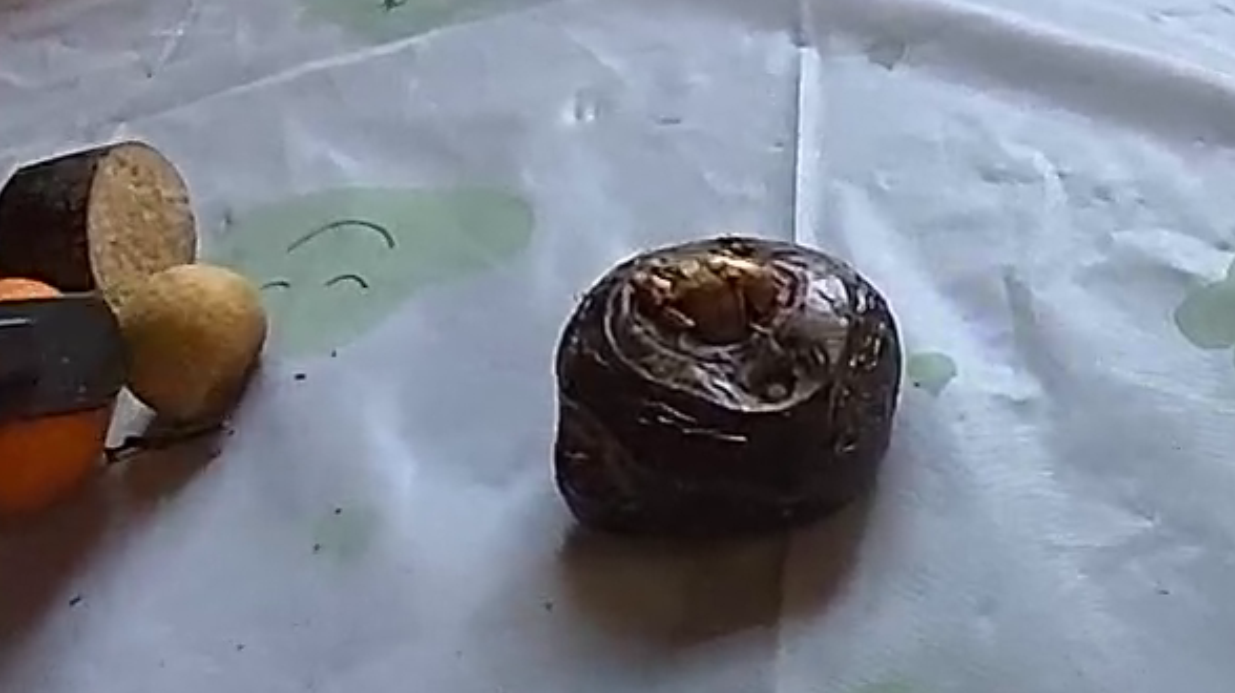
Would the small tan round fruit near 196,326 appear on the right or left if this photo were shown mirrored?
Right
Which way would a fan aimed from the dark brown wrinkled fruit near 731,374 at the small tan round fruit near 196,326 push the air, right or left as seen by the camera?
Left
